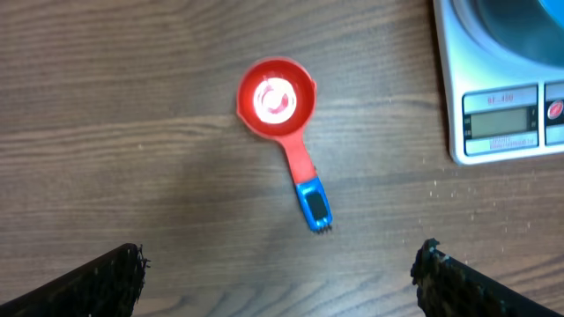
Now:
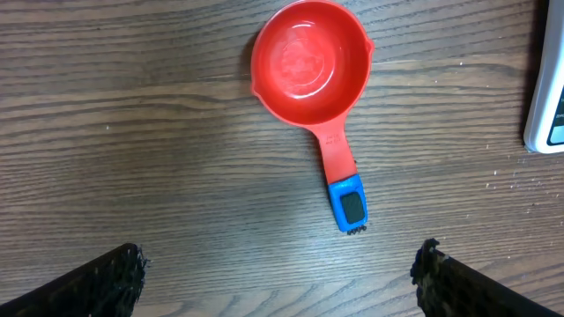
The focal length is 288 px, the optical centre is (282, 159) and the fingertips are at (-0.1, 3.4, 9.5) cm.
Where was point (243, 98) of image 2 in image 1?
[234, 126]
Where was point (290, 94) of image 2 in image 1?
[264, 117]
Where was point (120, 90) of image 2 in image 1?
[152, 120]
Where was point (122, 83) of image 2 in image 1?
[154, 116]
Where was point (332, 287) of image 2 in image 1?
[309, 287]
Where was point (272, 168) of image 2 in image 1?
[256, 178]
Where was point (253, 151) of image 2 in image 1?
[241, 164]
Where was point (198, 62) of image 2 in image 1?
[206, 102]
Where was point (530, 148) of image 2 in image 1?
[456, 161]
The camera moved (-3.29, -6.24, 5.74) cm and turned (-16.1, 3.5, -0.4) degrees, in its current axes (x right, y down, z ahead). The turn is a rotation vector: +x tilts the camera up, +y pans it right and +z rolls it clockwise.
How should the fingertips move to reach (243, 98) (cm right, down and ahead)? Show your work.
Match in image 1: (234, 126)
Lens distortion: small
Corrected for the turn = (234, 126) rotated by (16.1, -3.5, 0.4) degrees = (212, 37)
Disparity in y = 37 - 98 = -61 px
Pixels from centre = 37 - 159 = -122 px
Depth = (focal length × move down - pixels from centre × move ahead) / disparity = (288 × (-6.24) - (-122) × 5.74) / (-61) = (-1797.12 - (-700.28)) / (-61) = -1096.84 / (-61) = 18.0 cm
Right of the camera = (x - centre x) × depth / focal length = (243 - 282) × 18.0 / 288 = -2.4 cm
Down from the camera = (y - centre y) × depth / focal length = (98 - 159) × 18.0 / 288 = -3.8 cm
From the fingertips = (right, down, depth) - fingertips = (-2.4, -3.8, 18.0) - (-0.1, 3.4, 9.5) = (-2.3, -7.2, 8.5) cm
Would closing now pinch that exact spot? no
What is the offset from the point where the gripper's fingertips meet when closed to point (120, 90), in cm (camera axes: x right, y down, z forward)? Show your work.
Match in image 1: (152, 120)
Lens distortion: small
Corrected for the turn = (152, 120) rotated by (16.1, -3.5, 0.4) degrees = (118, 28)
Disparity in y = 28 - 90 = -62 px
Pixels from centre = 28 - 159 = -131 px
Depth = (focal length × move down - pixels from centre × move ahead) / disparity = (288 × (-6.24) - (-131) × 5.74) / (-62) = (-1797.12 - (-751.94)) / (-62) = -1045.18 / (-62) = 16.9 cm
Right of the camera ≈ -9.7 cm
Down from the camera ≈ -4.1 cm
From the fingertips = (right, down, depth) - fingertips = (-9.7, -4.1, 16.9) - (-0.1, 3.4, 9.5) = (-9.6, -7.5, 7.4) cm
Would closing now pinch that exact spot? no
